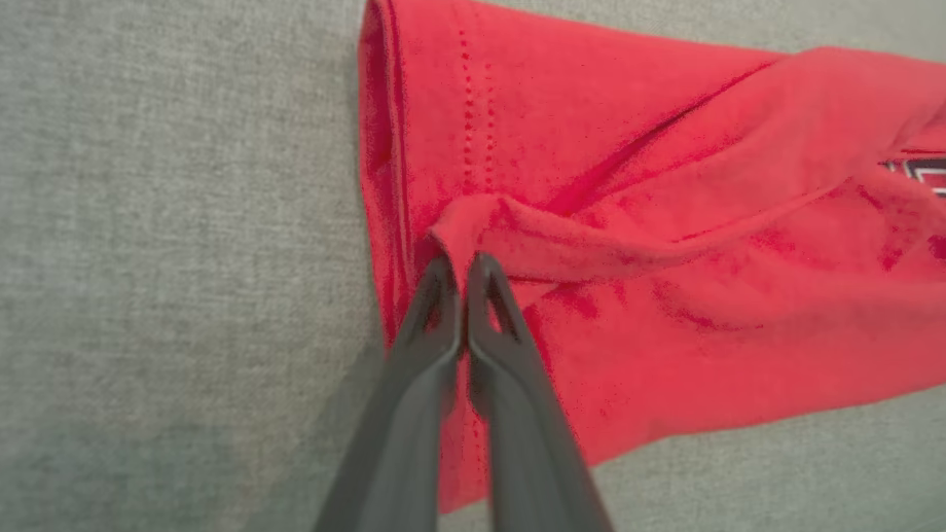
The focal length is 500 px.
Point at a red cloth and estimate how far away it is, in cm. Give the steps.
Pixel: (757, 285)
Opposite edges: (699, 431), (750, 51)
Size in the image = √((750 − 699)² + (431 − 51)²) = 383 px
Real size ≈ 11.5 cm
Distance = focal length × real size ÷ size in the image = 500 × 11.5 ÷ 383 = 15.0 cm
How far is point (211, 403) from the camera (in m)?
0.089
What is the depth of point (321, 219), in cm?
10.2
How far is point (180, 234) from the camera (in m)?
0.091
